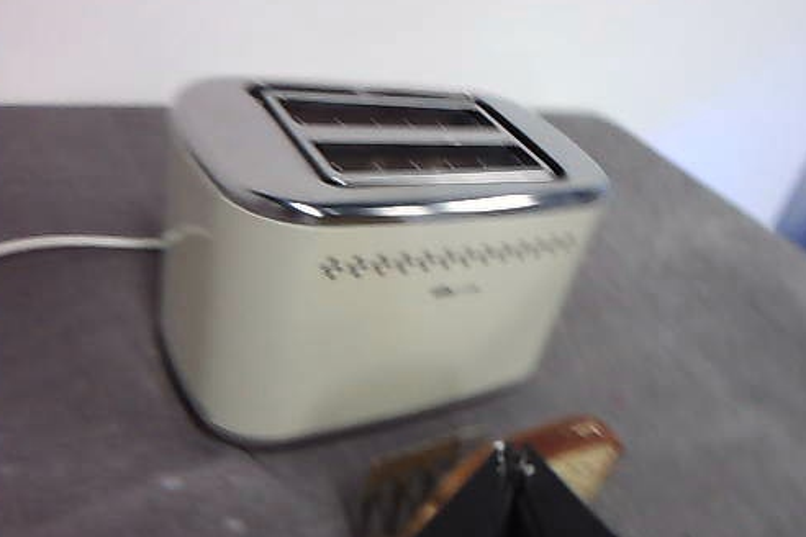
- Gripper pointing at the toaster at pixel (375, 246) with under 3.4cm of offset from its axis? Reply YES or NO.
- NO
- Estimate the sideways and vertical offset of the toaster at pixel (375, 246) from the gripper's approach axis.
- You'd move 2.7in to the left and 1.0in down.
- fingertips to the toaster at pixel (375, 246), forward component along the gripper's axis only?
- 9.8in ahead.
